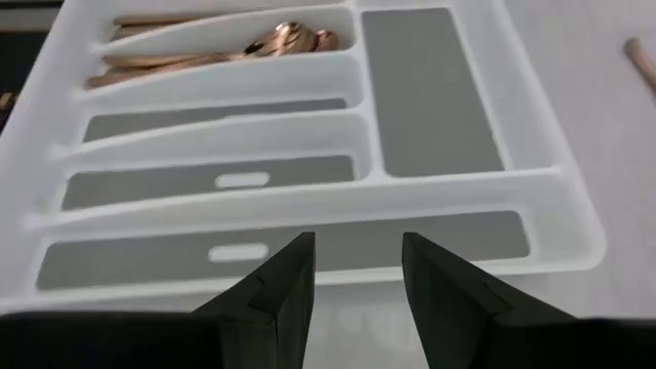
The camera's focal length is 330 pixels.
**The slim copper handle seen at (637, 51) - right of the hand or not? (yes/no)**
Yes

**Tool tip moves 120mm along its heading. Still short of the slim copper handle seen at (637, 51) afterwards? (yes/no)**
Yes

